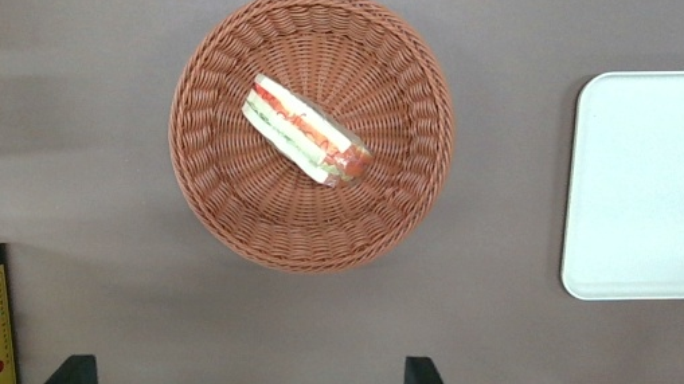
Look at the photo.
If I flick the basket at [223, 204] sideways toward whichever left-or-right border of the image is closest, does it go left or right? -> Left
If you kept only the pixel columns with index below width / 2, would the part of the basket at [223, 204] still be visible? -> Yes
